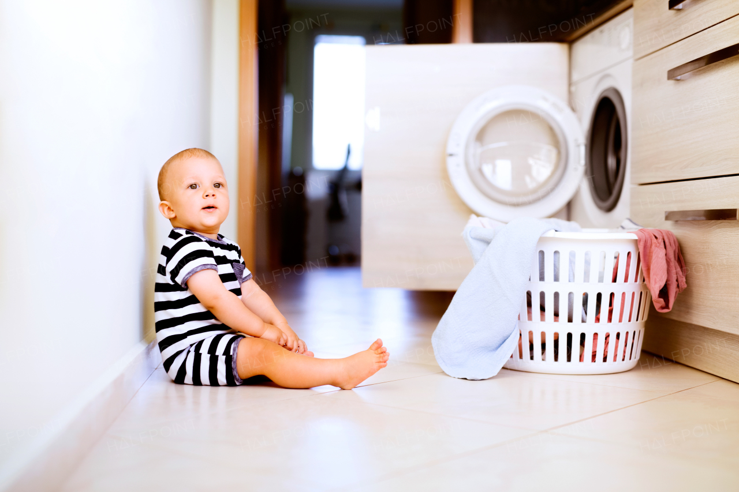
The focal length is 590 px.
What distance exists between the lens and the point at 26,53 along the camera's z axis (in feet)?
2.02

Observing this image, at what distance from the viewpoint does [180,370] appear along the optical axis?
1.10 meters

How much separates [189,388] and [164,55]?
2.48 ft

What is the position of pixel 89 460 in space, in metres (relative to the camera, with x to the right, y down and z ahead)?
(-0.35, 0.27, 0.74)

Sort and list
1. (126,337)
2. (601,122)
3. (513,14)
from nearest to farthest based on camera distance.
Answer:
(126,337)
(601,122)
(513,14)

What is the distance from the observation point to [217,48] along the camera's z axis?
2.36m

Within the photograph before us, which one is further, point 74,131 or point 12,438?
point 74,131

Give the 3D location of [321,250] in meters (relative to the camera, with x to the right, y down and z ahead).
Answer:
(-0.45, 0.04, 5.50)

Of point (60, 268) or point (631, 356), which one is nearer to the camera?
point (60, 268)

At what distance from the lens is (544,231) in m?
1.16

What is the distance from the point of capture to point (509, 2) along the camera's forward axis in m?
2.39

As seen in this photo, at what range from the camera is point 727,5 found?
1.12m

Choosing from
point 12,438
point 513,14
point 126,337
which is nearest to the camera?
point 12,438

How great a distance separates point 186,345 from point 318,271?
3143mm

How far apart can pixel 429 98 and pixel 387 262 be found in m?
0.54

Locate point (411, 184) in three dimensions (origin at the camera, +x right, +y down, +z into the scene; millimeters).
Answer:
(135, -199, 1912)

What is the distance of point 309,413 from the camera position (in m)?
0.93

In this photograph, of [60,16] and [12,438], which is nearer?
[12,438]

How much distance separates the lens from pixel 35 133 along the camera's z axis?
64 centimetres

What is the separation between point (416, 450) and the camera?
78 cm

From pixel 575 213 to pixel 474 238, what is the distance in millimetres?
826

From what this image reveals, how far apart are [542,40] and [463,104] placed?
0.39 meters

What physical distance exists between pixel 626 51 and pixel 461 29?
1.19 meters
